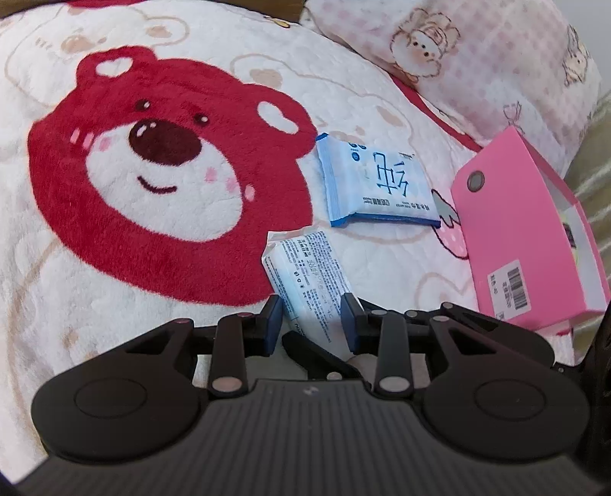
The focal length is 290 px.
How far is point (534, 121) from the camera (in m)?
0.37
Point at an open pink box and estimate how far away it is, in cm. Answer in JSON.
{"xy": [512, 237], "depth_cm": 21.7}
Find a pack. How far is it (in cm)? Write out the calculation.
Position in the image: (309, 278)
Opposite edges: (284, 306), (346, 278)
Span in the image = sqrt((346 - 284)**2 + (306 - 278)**2) = 68 px
Actual span ~ 3.9 cm
Depth = focal length * actual span / span in the image = 290 * 3.9 / 68 = 16.6 cm
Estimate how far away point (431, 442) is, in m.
0.04
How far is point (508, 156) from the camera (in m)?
0.23
